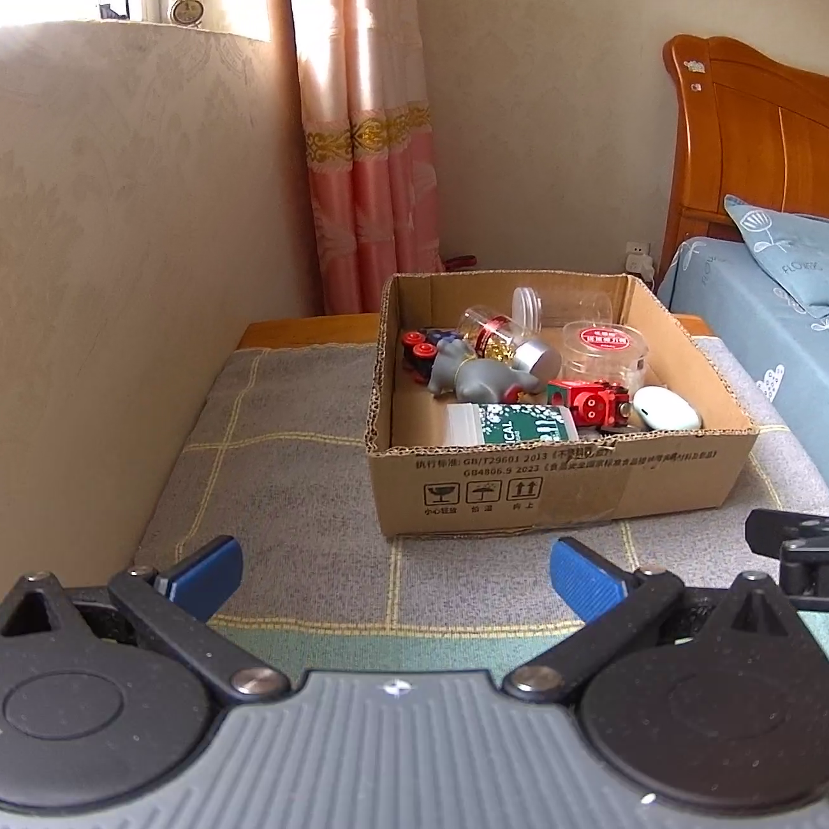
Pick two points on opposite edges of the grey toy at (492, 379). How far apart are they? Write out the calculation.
Actual size ≈ 8.3 cm
Edges: (433, 364), (540, 391)
Apparent size = √((540 − 433)² + (391 − 364)²) = 110 px
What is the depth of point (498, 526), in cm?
29.2
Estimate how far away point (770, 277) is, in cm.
87.1
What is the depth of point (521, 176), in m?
1.201
